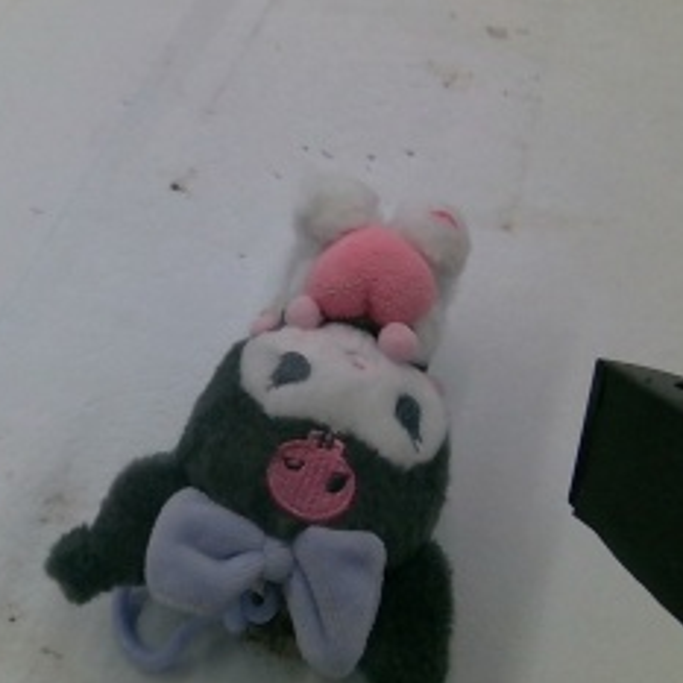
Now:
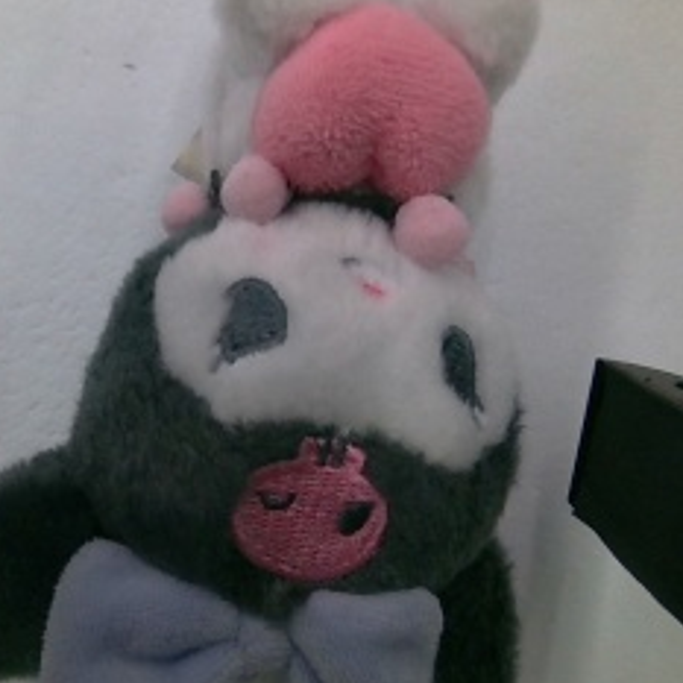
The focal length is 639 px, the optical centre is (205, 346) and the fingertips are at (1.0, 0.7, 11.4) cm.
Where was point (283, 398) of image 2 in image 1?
[302, 406]
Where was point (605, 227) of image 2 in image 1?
[547, 379]
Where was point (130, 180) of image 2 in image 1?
[233, 322]
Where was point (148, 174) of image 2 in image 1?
[244, 319]
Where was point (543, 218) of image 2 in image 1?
[504, 371]
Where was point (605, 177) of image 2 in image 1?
[548, 350]
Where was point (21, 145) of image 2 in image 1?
[167, 294]
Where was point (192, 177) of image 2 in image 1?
[270, 314]
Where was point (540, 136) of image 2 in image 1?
[505, 322]
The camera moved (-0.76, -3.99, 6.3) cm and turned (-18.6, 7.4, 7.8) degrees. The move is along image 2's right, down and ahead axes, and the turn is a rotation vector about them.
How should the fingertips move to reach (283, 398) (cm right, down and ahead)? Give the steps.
Same point in image 1: (302, 406)
Lens distortion: small
Corrected for the turn = (302, 406) rotated by (18.6, -7.4, -7.8) degrees = (213, 188)
Shift in y = 188 - 398 = -210 px
Pixels from centre = 188 - 346 = -158 px
Depth = (focal length · move down - pixels from centre · move ahead) / shift = (639 · (-3.99) - (-158) · 6.3) / (-210) = (-2549.61 - (-995.4)) / (-210) = -1554.21 / (-210) = 7.4 cm
Right of the camera = (x - centre x) · depth / focal length = (283 - 205) · 7.4 / 639 = 0.9 cm
Down from the camera = (y - centre y) · depth / focal length = (398 - 346) · 7.4 / 639 = 0.6 cm
From the fingertips = (right, down, depth) - fingertips = (0.9, 0.6, 7.4) - (1.0, 0.7, 11.4) = (-0.1, -0.1, -4.0) cm
Between the fingers? maybe
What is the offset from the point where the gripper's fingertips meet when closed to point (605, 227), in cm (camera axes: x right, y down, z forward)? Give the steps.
Same point in image 1: (547, 379)
Lens distortion: small
Corrected for the turn = (547, 379) rotated by (18.6, -7.4, -7.8) degrees = (447, 130)
Shift in x = 447 - 605 = -158 px
Pixels from centre = 447 - 205 = 242 px
Depth = (focal length · move right - pixels from centre · move ahead) / shift = (639 · (-0.76) - 242 · 6.3) / (-158) = (-485.64 - 1524.6) / (-158) = -2010.24 / (-158) = 12.7 cm
Right of the camera = (x - centre x) · depth / focal length = (605 - 205) · 12.7 / 639 = 7.9 cm
Down from the camera = (y - centre y) · depth / focal length = (227 - 346) · 12.7 / 639 = -2.4 cm
From the fingertips = (right, down, depth) - fingertips = (7.9, -2.4, 12.7) - (1.0, 0.7, 11.4) = (6.9, -3.1, 1.3) cm
Between the fingers? no
